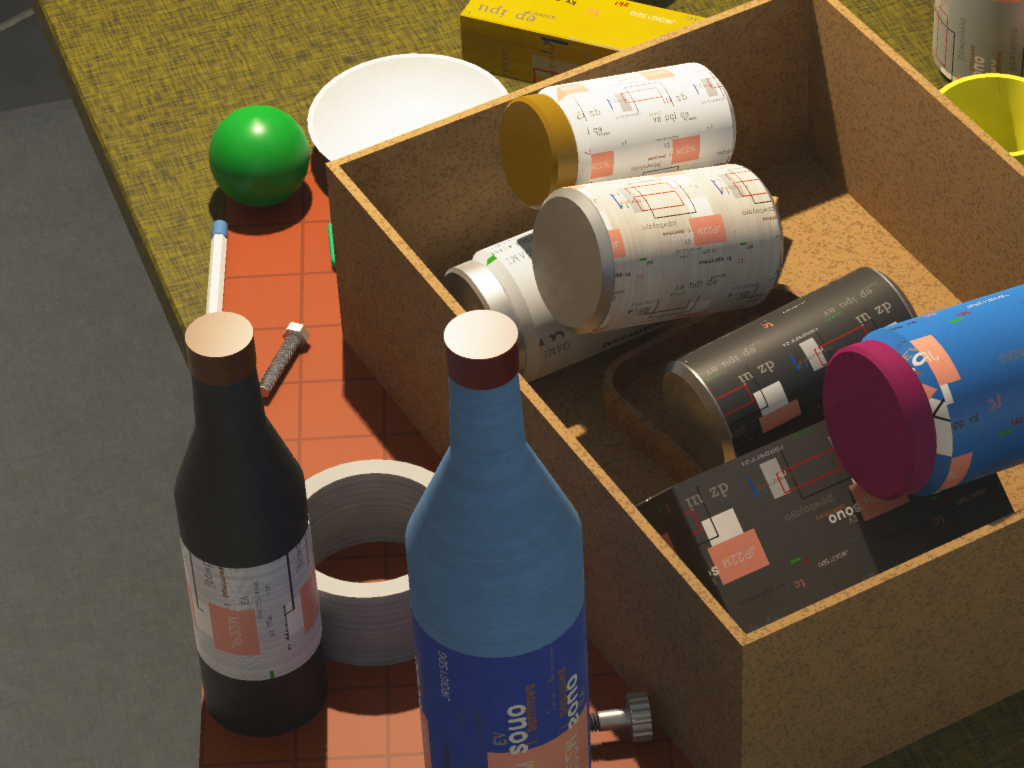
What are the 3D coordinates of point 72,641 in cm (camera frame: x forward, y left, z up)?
(281.6, 36.5, -21.4)

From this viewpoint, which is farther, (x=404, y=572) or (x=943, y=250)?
(x=943, y=250)

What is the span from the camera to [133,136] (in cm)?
196.8

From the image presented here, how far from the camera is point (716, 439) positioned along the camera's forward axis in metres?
1.672

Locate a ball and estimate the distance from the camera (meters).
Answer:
(259, 155), 1.875 meters

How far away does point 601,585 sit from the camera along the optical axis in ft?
5.303

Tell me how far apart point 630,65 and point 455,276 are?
15.5 cm

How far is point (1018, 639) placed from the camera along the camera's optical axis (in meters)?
1.595

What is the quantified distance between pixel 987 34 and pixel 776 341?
1.094 ft

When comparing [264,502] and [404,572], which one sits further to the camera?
[404,572]

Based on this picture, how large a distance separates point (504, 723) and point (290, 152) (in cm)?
50.6

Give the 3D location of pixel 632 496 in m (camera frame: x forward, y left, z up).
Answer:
(1.726, -0.061, -0.057)

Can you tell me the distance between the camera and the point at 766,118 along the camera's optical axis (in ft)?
6.204

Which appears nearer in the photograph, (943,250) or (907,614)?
(907,614)

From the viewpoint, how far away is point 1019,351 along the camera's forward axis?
155.3 centimetres

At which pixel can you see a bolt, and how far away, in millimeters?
[627,718], 1599 millimeters

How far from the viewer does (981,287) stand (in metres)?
1.800

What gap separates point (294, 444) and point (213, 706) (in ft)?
0.636

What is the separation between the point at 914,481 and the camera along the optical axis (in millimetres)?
1543
